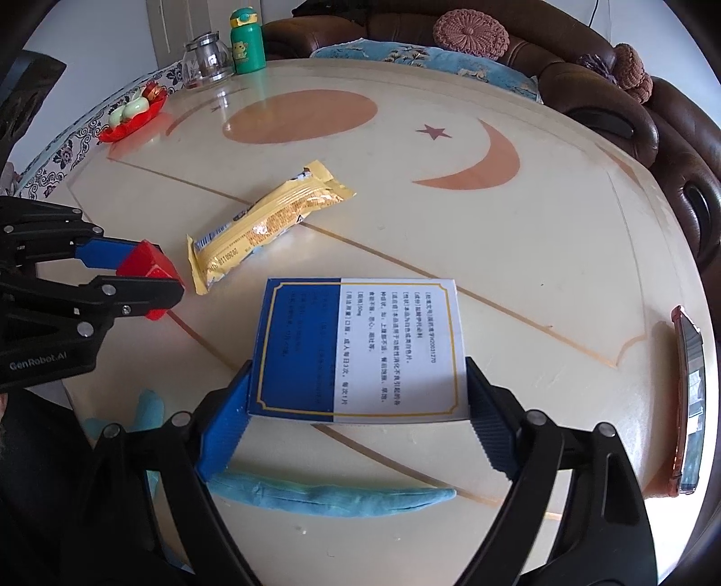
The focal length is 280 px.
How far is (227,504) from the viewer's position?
0.295ft

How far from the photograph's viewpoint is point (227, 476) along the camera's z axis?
8.9 centimetres

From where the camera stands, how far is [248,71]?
50.6 cm

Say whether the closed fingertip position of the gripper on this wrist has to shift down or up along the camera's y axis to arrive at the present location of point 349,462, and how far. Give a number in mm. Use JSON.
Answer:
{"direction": "down", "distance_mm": 39}

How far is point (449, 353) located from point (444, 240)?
0.304ft

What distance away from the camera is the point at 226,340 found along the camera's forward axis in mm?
137

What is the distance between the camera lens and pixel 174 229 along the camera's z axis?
186mm

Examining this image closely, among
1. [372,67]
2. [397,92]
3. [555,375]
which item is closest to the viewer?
[555,375]

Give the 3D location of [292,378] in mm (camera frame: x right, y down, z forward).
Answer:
(-26, 33, 99)

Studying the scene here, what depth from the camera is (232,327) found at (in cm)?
14.1

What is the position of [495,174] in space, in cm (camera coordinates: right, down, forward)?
(12.4, -10.7, 21.9)

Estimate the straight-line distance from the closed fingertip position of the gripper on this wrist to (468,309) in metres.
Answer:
0.066

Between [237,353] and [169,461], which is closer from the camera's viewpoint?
[169,461]

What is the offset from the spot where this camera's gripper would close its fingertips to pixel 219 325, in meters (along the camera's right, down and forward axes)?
(-0.081, -0.016, 0.012)

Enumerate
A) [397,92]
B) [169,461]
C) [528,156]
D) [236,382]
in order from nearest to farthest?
1. [169,461]
2. [236,382]
3. [528,156]
4. [397,92]

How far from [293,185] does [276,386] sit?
0.113m

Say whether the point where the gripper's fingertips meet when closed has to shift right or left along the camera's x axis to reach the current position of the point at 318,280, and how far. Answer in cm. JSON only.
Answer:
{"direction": "left", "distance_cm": 2.0}

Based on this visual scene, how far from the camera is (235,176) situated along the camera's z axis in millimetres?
219

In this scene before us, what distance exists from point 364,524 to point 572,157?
17.19 inches

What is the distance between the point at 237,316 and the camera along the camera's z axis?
145mm

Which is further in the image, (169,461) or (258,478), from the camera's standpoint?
(258,478)

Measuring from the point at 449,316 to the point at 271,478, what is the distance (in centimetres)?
10.4

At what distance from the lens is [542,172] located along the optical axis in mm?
229

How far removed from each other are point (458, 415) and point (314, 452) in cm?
6.5

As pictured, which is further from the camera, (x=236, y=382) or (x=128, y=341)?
(x=128, y=341)

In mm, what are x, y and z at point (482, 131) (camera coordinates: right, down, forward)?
(147, -192, 272)
